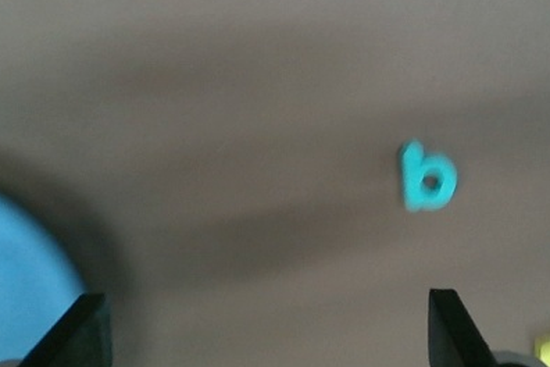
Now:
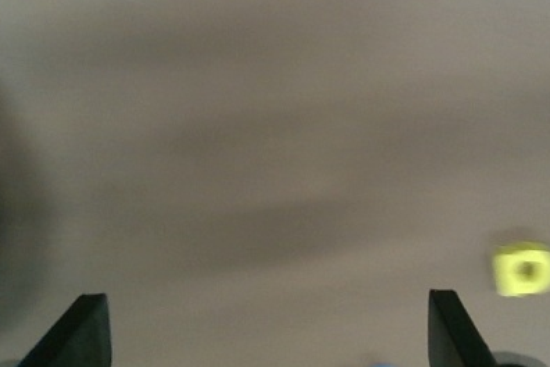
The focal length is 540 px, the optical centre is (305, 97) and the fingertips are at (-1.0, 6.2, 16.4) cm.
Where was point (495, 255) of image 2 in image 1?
[538, 342]
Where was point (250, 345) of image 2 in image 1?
out of view
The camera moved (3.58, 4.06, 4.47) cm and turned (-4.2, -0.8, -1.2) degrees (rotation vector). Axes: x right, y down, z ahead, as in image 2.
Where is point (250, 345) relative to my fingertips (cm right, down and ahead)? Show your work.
Same point in image 1: out of view, so can't triangulate
Estimated depth: about 27.1 cm
Right of the camera = (x - centre x) * depth / focal length = (250 - 305) * 27.1 / 540 = -2.8 cm
Down from the camera = (y - centre y) * depth / focal length = (345 - 97) * 27.1 / 540 = 12.4 cm
Offset = (right, down, depth) - fingertips = (-2.8, 12.4, 27.1) - (-1.0, 6.2, 16.4) = (-1.8, 6.2, 10.7) cm
Would the fingertips close on that exact spot? no
